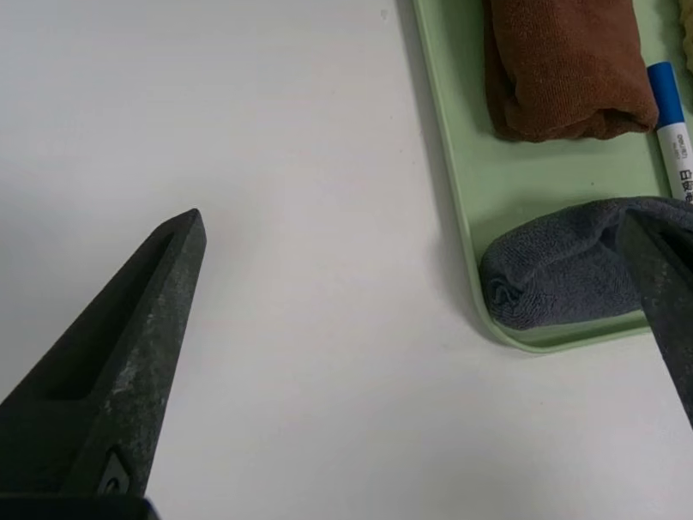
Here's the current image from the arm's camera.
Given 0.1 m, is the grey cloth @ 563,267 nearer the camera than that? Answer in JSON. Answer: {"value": false}
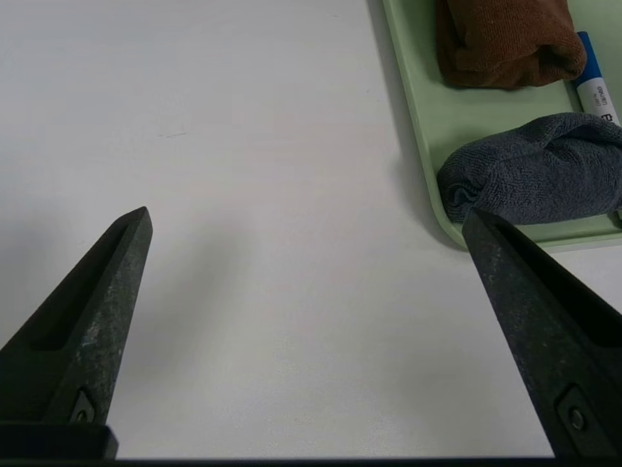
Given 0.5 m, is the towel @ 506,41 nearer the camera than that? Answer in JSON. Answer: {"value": true}
